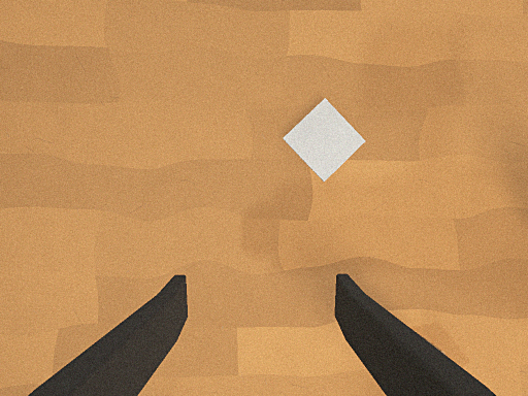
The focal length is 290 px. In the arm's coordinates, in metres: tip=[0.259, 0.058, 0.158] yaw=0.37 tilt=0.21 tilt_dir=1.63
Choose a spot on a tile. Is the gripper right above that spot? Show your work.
Tile: pixel (324, 139)
Going straight down, the gripper lands at: (253, 259)
Offset right in the picture ≈ 0.064 m
Offset up in the picture ≈ 0.106 m
Picture right, in the arm's axes = (cos(yaw), sin(yaw)) = (cos(0.37), sin(0.37)) = (0.932, 0.362)
Picture up, in the arm's axes = (-sin(yaw), cos(yaw)) = (-0.362, 0.932)
Move = offset right × picture right + offset up × picture up = 0.064 × (0.932, 0.362) + 0.106 × (-0.362, 0.932) = (0.021, 0.122) m
Target = tip + move = (0.259, 0.058) + (0.021, 0.122) = (0.280, 0.180) m
Length of the move = √(0.021² + 0.122²) = 0.124 m
Lined up (within 0.02 m)? 0.124 ≥ 0.02, so no
